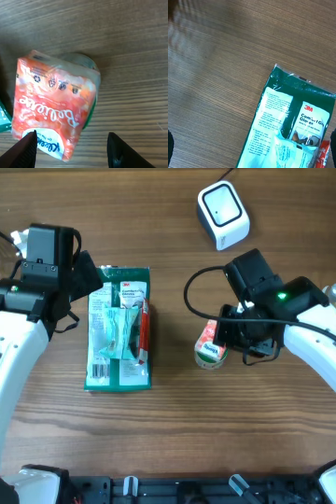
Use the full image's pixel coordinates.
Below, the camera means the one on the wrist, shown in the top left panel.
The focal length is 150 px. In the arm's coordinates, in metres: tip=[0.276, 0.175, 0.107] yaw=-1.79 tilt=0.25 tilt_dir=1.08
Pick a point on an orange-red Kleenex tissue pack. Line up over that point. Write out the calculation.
Orange-red Kleenex tissue pack: at (52, 102)
Spot straight below the gripper: (75, 129)
Error right in the picture: about -0.015 m
Error up in the picture: about 0.019 m
Picture right, in the arm's axes = (cos(yaw), sin(yaw)) = (cos(-1.79), sin(-1.79)) = (-0.217, -0.976)
Picture up, in the arm's axes = (-sin(yaw), cos(yaw)) = (0.976, -0.217)
Move = error right * picture right + error up * picture up = -0.015 * (-0.217, -0.976) + 0.019 * (0.976, -0.217) = (0.022, 0.011) m
Target = tip + move = (0.276, 0.175) + (0.022, 0.011) = (0.298, 0.186) m
Length of the move = sqrt(0.022^2 + 0.011^2) = 0.025 m
Lined up already (within 0.02 m)? 0.025 >= 0.02, so no
